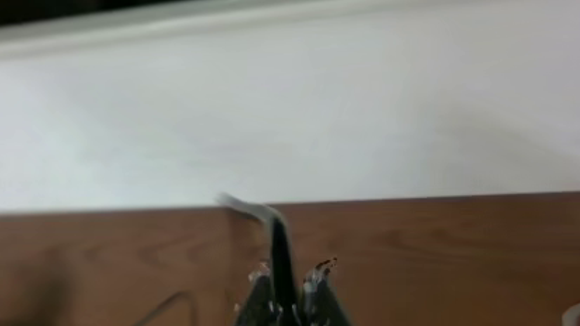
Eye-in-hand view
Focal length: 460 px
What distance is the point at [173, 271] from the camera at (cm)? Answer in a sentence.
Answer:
The depth is 78.7 cm.
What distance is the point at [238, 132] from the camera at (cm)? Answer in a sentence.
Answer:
The depth is 71.5 cm.
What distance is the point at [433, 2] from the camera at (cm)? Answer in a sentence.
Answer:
The depth is 53.9 cm.
